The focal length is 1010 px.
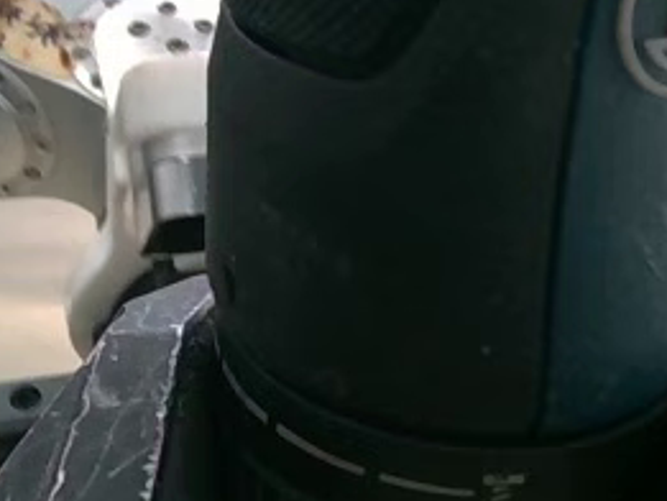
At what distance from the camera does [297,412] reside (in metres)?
0.07

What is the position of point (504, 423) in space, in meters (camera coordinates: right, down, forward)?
(0.011, 0.011, 0.067)

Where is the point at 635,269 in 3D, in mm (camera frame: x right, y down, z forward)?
(19, 1, 64)

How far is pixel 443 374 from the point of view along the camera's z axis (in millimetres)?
65

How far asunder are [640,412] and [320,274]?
0.083 ft

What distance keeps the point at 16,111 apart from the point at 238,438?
0.628 feet

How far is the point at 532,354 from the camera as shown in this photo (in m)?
0.06

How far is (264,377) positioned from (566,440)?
21 millimetres

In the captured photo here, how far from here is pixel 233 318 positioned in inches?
2.89

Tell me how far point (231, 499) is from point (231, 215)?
2.6 centimetres

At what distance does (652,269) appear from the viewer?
0.211 feet

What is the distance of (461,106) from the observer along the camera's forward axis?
58 mm

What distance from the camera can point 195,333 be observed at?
0.08 metres

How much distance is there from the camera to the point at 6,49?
24.6cm

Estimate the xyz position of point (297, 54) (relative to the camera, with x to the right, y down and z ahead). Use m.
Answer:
(-0.002, -0.012, 0.061)

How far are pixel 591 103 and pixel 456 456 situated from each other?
0.084ft

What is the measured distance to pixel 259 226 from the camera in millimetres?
67

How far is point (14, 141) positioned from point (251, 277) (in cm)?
20.1
